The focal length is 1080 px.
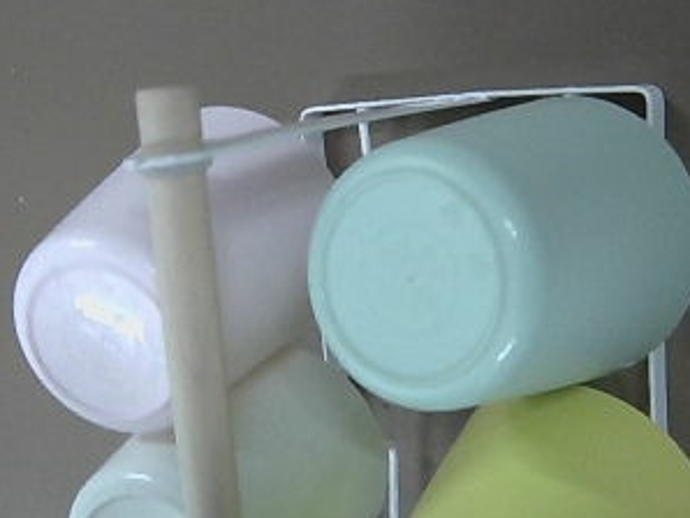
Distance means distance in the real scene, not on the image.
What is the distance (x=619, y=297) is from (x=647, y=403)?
0.135 metres

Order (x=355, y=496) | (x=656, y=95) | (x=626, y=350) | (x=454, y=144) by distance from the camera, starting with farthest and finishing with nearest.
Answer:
1. (x=656, y=95)
2. (x=355, y=496)
3. (x=626, y=350)
4. (x=454, y=144)

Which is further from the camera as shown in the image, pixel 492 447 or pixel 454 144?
pixel 492 447

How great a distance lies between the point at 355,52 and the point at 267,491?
0.616ft

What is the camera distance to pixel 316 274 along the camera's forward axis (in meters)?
0.247

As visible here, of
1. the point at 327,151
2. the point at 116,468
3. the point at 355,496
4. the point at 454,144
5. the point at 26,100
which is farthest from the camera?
the point at 26,100

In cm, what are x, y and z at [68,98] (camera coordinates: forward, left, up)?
(48.1, 12.2, 7.1)

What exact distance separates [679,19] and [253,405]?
7.20 inches

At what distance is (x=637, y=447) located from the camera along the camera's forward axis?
0.271m

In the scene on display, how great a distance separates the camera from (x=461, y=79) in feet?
1.263

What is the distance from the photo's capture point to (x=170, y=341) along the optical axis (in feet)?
0.826

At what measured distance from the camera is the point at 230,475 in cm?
25.9

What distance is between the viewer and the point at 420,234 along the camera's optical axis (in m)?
0.230

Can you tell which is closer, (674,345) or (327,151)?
(674,345)

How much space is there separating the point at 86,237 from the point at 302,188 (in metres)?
0.069

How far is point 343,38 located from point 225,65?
0.184 ft

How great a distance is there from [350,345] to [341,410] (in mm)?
67

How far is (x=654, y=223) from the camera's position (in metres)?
0.254

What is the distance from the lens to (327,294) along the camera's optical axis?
0.245 metres

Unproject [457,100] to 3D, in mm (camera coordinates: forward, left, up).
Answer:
(383, -40, 56)

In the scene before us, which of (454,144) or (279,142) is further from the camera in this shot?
(279,142)

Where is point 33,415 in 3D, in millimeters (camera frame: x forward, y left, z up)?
(530, 153, -77)

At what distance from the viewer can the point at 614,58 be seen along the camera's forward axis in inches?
14.02
